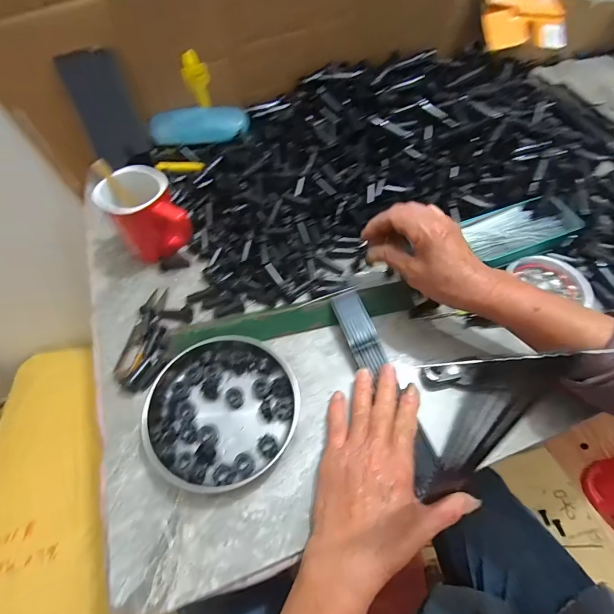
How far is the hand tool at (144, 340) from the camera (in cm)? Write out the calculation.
Edges: (167, 288), (124, 391)
Actual size parallel to the image plane ≈ 12.2 cm
Apparent size = √((167 - 124)² + (391 - 288)²) = 112 px
Focal length ≈ 350 px
Distance = focal length × actual size / apparent size = 350 × 12.2 / 112 = 38.1 cm
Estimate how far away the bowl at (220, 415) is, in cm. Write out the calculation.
Edges: (141, 412), (299, 412)
Actual size parallel to the image plane ≈ 15.3 cm
Apparent size = 299 - 141 = 158 px
Distance = focal length × actual size / apparent size = 350 × 15.3 / 158 = 33.9 cm
